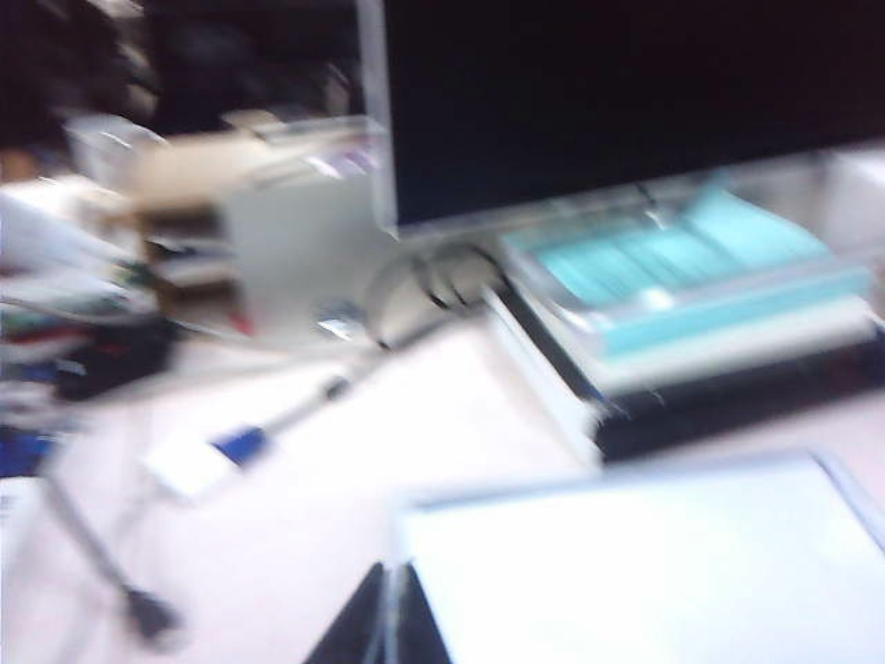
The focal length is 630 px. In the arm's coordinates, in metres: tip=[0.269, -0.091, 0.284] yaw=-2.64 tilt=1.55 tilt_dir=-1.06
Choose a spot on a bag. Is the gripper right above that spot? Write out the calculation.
Bag: pixel (650, 566)
Going straight down, the gripper lands: below the picture
Gap right in the picture ≈ 0.113 m
Gap up in the picture ≈ 0.208 m
Picture right, in the arm's axes = (cos(yaw), sin(yaw)) = (cos(-2.64), sin(-2.64)) = (-0.877, -0.481)
Picture up, in the arm's axes = (-sin(yaw), cos(yaw)) = (0.481, -0.877)
Move = gap right × picture right + gap up × picture up = 0.113 × (-0.877, -0.481) + 0.208 × (0.481, -0.877) = (0.001, -0.237) m
Goal = tip + move = (0.269, -0.091) + (0.001, -0.237) = (0.270, -0.328) m
Distance to move = √(0.001² + (-0.237)²) = 0.237 m
Lined up (within 0.02 m)? 0.237 ≥ 0.02, so no
